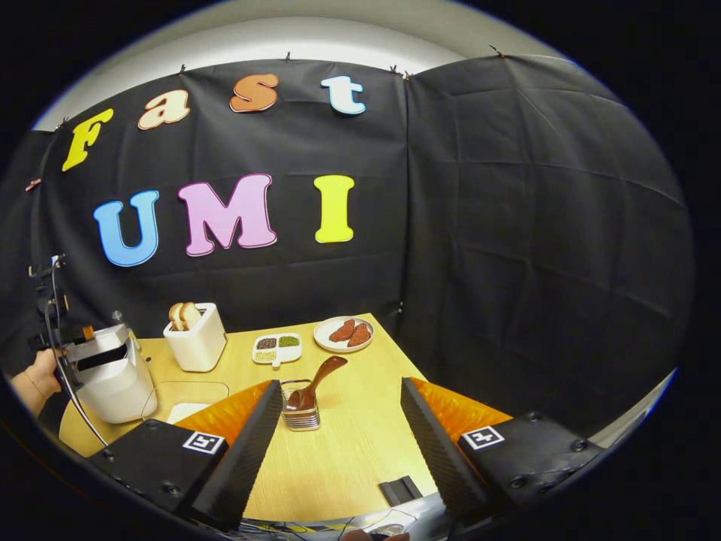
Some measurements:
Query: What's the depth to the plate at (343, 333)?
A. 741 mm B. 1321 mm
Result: A
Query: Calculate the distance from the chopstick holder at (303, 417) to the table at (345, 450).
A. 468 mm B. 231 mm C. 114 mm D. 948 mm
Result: C
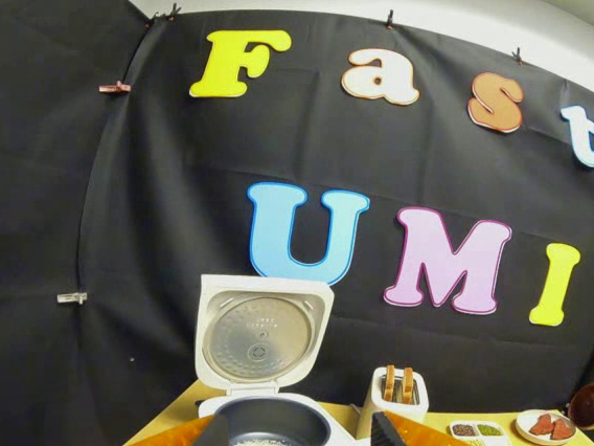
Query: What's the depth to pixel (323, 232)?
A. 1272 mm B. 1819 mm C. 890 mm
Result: C
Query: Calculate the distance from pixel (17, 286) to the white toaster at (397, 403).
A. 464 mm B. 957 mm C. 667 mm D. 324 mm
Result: B
